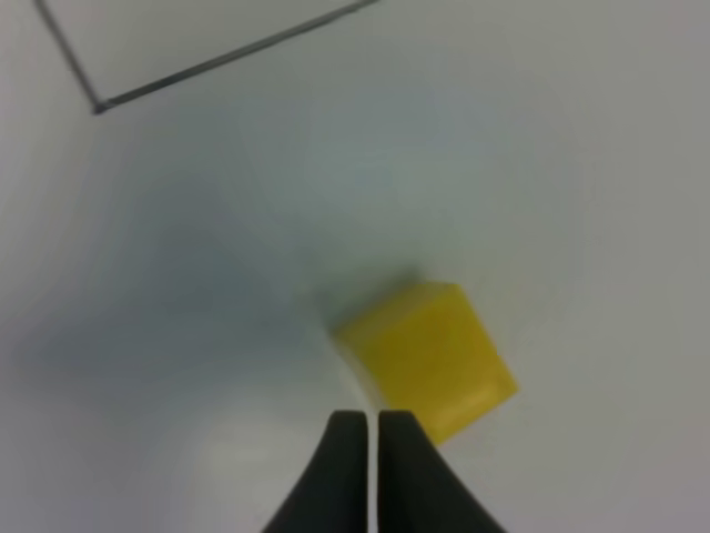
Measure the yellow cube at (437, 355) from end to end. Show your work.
True size ~ 4.1 cm
Edge pixels: (376, 394), (483, 327)
Apparent size = sqrt((483 - 376)**2 + (394 - 327)**2) = 126 px
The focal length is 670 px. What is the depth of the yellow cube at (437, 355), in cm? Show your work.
Distance from the camera = focal length * true size / apparent size = 670 * 4.1 / 126 = 21.8 cm
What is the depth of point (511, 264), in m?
0.27
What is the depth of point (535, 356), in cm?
27.4
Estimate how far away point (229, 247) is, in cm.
24.1
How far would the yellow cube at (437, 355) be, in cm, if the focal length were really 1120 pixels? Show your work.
Distance from the camera = focal length * true size / apparent size = 1120 * 4.1 / 126 = 36.4 cm
